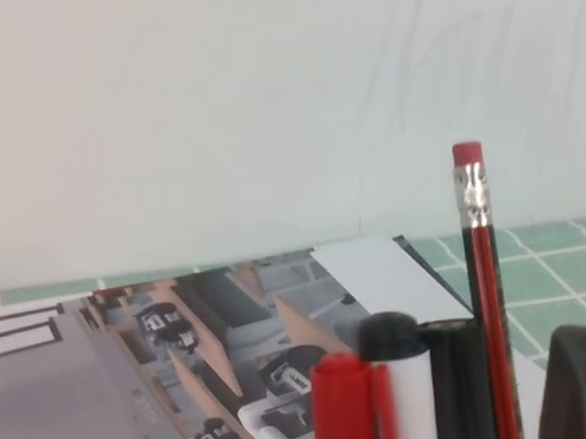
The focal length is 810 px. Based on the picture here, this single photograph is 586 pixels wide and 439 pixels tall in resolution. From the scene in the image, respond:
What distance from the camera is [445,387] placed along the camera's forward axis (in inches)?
6.35

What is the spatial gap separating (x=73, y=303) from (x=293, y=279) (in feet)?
0.354

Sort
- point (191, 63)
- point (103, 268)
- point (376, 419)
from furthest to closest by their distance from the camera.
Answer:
point (103, 268) > point (191, 63) > point (376, 419)

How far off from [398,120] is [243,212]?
0.311 feet

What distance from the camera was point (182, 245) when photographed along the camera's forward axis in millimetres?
426

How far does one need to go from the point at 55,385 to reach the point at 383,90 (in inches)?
8.23

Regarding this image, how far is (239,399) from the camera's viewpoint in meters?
0.338

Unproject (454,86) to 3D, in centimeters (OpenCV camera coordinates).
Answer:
(8.5, -7.0, 42.6)

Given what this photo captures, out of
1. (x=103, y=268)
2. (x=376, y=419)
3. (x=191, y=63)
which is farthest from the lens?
(x=103, y=268)

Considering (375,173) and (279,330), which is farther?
(375,173)

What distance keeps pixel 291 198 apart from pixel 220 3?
0.114 meters

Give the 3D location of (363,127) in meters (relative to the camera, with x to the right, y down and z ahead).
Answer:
(0.036, -0.048, 0.423)

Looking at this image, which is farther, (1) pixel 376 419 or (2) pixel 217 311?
(2) pixel 217 311

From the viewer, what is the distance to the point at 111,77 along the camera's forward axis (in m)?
0.367

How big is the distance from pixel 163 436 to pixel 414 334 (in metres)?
0.183

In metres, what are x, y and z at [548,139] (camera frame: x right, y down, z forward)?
(0.147, -0.046, 0.465)

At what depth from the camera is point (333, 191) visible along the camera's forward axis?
43.9 centimetres

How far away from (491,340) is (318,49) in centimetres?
24.8

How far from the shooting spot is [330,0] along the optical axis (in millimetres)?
379

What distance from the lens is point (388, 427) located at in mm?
155

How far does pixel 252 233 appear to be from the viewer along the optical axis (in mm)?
436

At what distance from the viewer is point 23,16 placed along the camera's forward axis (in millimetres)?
341

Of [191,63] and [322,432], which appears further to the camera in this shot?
[191,63]
